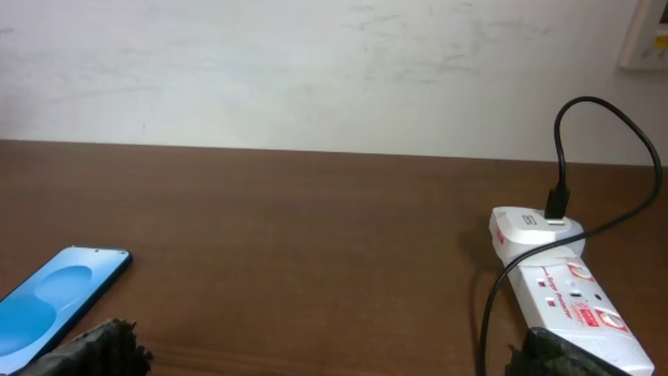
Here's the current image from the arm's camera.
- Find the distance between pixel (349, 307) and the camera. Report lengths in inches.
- About 13.3 inches from the camera.
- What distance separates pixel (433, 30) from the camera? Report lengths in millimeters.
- About 542 millimeters.
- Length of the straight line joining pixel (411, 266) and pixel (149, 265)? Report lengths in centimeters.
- ~25.3 centimeters
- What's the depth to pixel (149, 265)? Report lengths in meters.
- It's roughly 0.382 meters from the lens.
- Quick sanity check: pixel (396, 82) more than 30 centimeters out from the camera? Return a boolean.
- True
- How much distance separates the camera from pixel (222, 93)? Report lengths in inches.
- Close to 23.8 inches.
